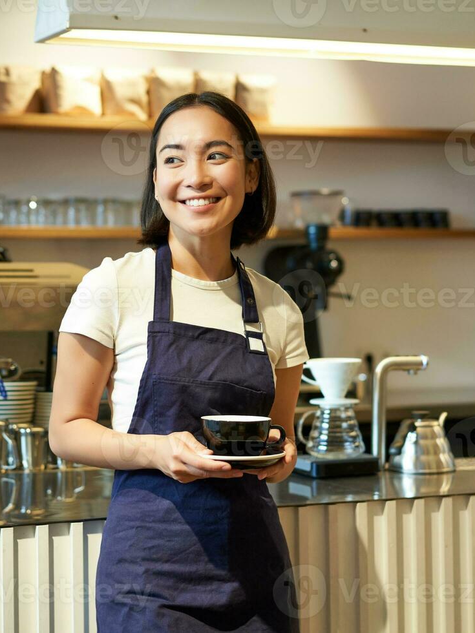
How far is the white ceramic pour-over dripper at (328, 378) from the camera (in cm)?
246.9
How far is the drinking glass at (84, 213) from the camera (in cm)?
446.9
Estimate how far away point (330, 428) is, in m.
2.56
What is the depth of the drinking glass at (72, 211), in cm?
445.3
